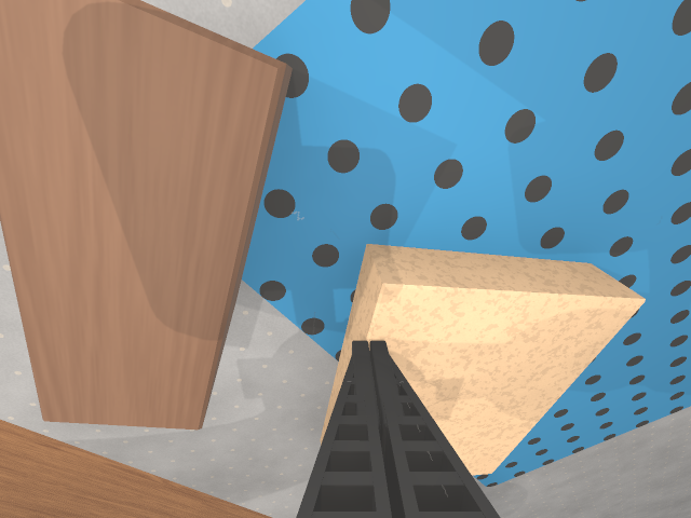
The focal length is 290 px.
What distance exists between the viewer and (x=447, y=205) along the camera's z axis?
0.108 meters

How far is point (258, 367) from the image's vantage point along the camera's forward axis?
0.474 feet

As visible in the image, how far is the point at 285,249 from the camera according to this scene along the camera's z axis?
10.8 centimetres

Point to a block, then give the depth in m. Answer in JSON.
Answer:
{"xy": [129, 201], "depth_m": 0.042}

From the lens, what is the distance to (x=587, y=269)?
0.126 m

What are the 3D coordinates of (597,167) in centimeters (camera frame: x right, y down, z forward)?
(9.2, -3.3, 10.8)

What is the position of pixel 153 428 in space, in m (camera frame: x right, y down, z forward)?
(-0.104, 0.092, 0.159)

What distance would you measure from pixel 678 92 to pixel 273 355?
0.182m

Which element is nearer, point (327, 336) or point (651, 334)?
point (327, 336)

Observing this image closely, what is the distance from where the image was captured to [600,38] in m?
0.086

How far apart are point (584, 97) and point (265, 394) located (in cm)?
18.2

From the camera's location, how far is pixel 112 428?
6.08 inches

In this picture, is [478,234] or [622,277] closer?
[478,234]

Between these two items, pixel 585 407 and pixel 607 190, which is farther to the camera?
pixel 585 407

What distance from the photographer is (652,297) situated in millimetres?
152

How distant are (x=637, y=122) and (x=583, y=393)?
0.581ft

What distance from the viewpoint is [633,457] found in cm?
28.3

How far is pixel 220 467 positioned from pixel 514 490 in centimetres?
27.9

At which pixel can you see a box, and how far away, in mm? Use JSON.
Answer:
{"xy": [484, 337], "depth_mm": 109}
